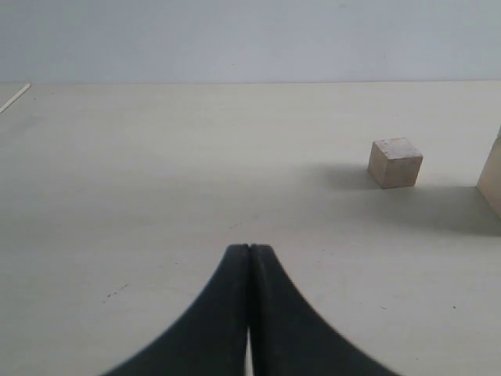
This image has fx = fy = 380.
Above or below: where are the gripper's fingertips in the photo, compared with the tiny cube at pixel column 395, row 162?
The gripper's fingertips appear below the tiny cube at pixel column 395, row 162 in the photo.

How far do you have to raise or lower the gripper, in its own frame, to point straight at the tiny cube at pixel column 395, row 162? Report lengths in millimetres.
The TCP, moving up or down in the gripper's own frame to center on the tiny cube at pixel column 395, row 162, needs to go 64mm down.

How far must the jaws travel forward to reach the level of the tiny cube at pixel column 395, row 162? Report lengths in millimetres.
Depth-wise, along the approach, the tiny cube at pixel column 395, row 162 lies in front of the fingers by 286mm.

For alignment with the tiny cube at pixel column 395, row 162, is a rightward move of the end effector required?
yes

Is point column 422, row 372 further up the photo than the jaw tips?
No.

